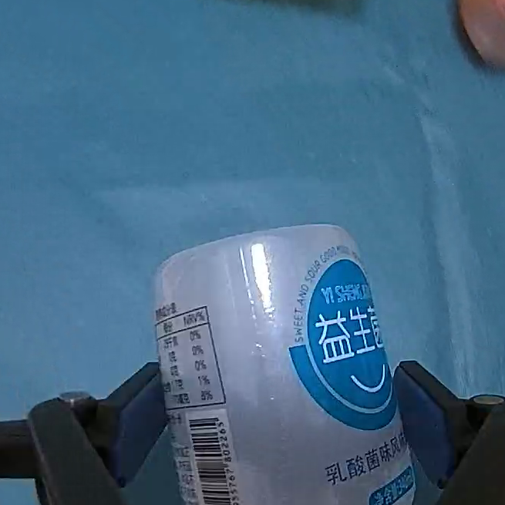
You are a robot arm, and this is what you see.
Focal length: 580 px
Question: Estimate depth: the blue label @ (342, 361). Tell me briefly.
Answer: The camera is separated from the blue label @ (342, 361) by 124 mm.

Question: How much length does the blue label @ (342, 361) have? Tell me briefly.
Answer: The longest side of the blue label @ (342, 361) is approximately 35 mm.

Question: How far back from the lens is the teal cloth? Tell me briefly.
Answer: The teal cloth is at a depth of 230 mm.

